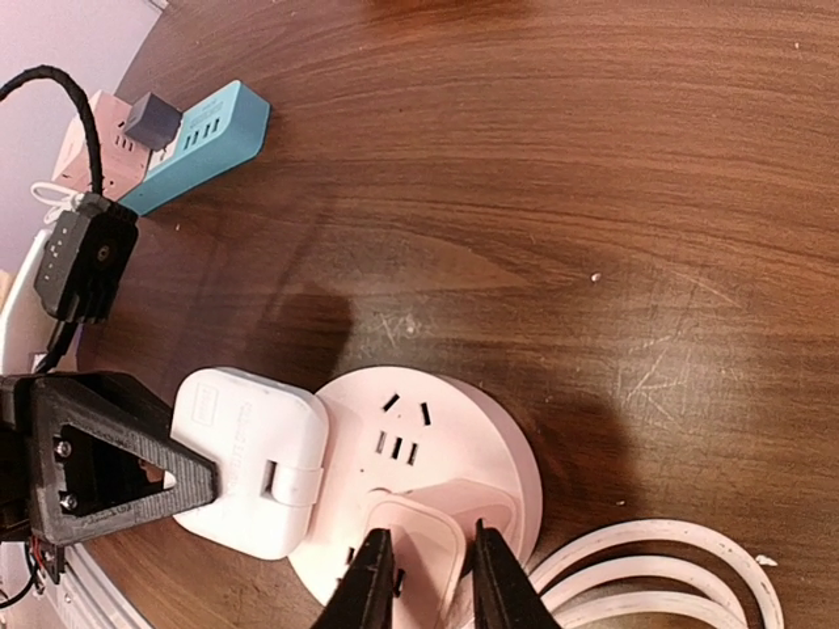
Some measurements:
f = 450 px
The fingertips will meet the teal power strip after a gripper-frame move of 12.7 cm to the left, 9.3 cm up and 20.1 cm forward.
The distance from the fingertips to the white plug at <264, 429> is 7.3 cm.
